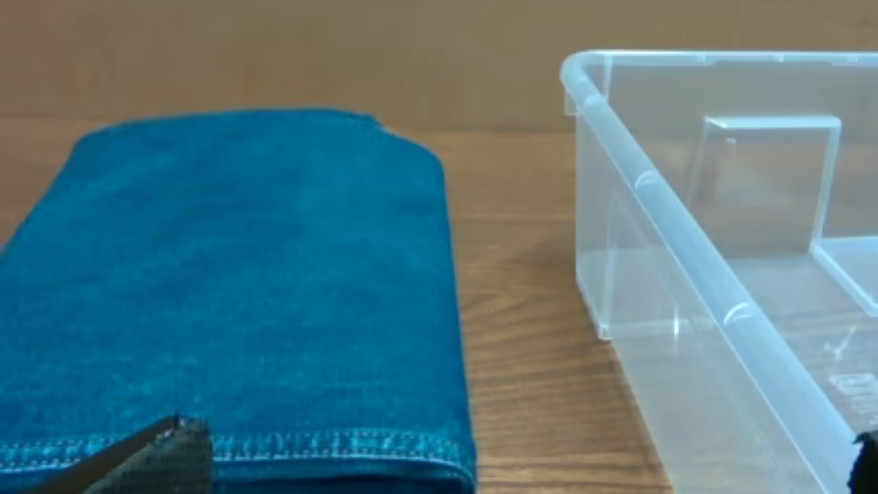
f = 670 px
Would turning the camera to the left make the blue cloth seen at (218, 287) drift toward the edge of the frame?
[1] no
[2] yes
-> 1
After exchanging the two side halves of this picture, would the right half contain the container seen at (817, 188)?
[1] yes
[2] no
-> 2
